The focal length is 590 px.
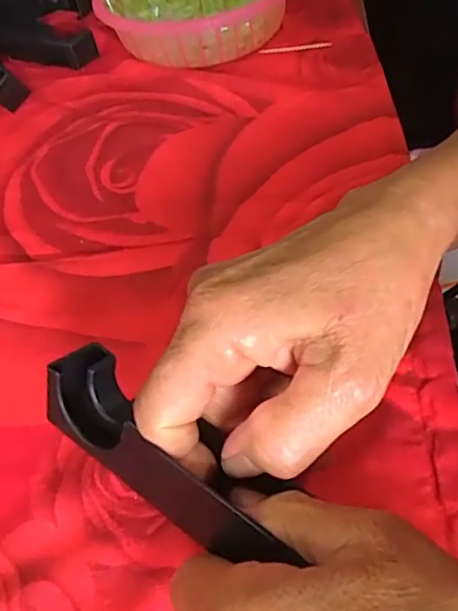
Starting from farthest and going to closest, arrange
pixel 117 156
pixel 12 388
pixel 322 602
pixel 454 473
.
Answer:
1. pixel 117 156
2. pixel 12 388
3. pixel 454 473
4. pixel 322 602

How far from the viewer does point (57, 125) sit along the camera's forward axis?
0.466m

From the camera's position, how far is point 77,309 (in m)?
0.338

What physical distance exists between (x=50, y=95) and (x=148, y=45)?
0.093 metres

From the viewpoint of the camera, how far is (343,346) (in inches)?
7.53

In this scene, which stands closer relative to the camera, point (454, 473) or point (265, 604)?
point (265, 604)

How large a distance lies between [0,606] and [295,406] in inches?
5.73

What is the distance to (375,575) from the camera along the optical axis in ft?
0.509

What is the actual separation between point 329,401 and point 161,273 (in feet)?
0.588

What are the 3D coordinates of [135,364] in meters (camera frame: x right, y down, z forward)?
(-0.047, 0.030, 0.309)

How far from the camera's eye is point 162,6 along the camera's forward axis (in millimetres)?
481

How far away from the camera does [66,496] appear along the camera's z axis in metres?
0.266

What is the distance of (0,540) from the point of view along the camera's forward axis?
0.856 feet

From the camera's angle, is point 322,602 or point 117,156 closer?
point 322,602

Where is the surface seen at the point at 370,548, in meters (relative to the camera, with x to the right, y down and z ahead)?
(0.039, 0.067, 0.164)

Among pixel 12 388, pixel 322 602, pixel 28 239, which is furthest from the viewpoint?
pixel 28 239

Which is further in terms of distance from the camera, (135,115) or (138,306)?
(135,115)

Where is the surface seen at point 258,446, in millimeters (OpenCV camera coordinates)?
(10, 45, 193)

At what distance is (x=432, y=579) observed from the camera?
0.493 ft

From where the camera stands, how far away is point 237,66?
0.478m

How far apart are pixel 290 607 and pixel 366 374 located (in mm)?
72

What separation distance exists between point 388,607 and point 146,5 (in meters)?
0.477

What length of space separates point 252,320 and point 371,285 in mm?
42
